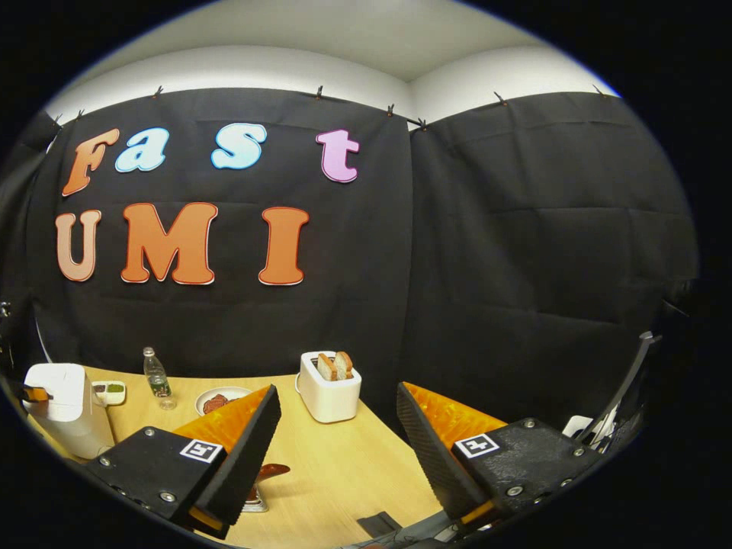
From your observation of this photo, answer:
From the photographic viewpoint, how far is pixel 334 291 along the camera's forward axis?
931 mm

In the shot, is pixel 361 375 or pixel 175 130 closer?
pixel 175 130

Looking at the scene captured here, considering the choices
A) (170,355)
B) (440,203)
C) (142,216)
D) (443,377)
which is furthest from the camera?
(440,203)

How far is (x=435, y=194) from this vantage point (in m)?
1.019

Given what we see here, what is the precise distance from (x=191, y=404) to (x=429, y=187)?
1324 millimetres

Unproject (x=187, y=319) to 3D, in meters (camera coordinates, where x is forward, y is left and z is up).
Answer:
(0.659, 0.607, -0.176)

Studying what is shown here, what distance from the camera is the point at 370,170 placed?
971mm

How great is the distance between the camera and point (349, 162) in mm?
917

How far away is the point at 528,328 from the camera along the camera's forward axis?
667 millimetres

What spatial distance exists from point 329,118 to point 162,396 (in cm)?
129.2

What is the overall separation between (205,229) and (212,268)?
0.155 metres

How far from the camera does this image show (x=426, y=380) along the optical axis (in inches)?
36.63

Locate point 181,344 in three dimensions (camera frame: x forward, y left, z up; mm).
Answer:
(650, 643, -282)

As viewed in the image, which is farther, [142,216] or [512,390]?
[512,390]

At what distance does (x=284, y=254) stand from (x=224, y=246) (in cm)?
21.3

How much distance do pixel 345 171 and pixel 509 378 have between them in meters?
1.082

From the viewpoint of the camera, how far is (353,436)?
18.71 inches

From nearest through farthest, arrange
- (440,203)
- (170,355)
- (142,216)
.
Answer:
(142,216) → (170,355) → (440,203)

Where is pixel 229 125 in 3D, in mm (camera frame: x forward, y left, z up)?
(649, 483, 651)

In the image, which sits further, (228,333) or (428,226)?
(428,226)

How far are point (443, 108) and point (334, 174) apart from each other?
1.041 metres

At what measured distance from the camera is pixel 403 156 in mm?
1059

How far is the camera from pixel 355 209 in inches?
37.36
